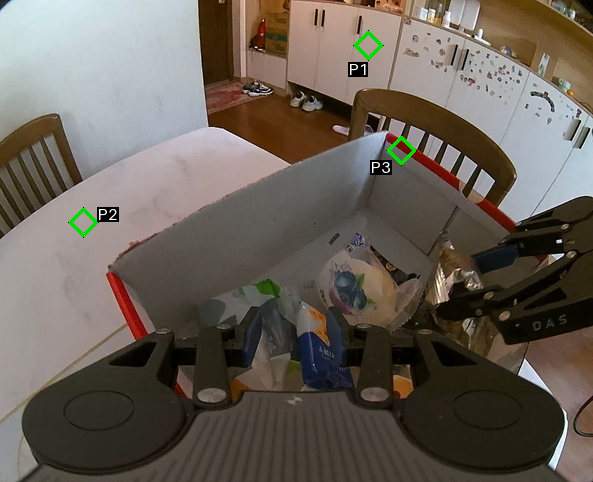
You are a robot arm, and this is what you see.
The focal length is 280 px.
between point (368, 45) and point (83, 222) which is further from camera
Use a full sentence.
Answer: Of point (368, 45) and point (83, 222), the one with the larger depth is point (368, 45).
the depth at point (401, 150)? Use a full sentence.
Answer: Along the camera's viewing axis, point (401, 150) is 23.5 centimeters out.
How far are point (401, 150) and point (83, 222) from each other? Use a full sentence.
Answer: As the crow flies, point (401, 150) to point (83, 222) is 37.9 centimeters.
